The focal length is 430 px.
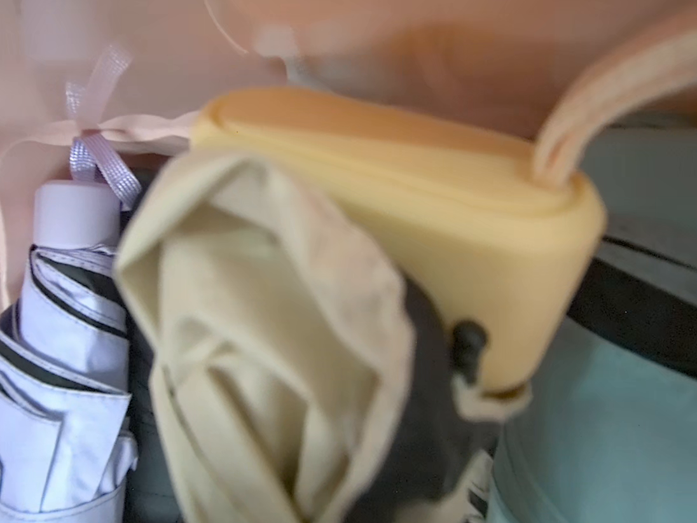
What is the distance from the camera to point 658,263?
91 millimetres

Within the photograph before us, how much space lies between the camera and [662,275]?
3.58 inches

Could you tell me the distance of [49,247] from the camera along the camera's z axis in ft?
0.472

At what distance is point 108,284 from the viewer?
143 millimetres

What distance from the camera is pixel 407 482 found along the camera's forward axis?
0.059 metres

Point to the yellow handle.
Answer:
[434, 241]

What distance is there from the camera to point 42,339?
14.0 centimetres

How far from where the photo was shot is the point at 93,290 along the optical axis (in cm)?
14.1
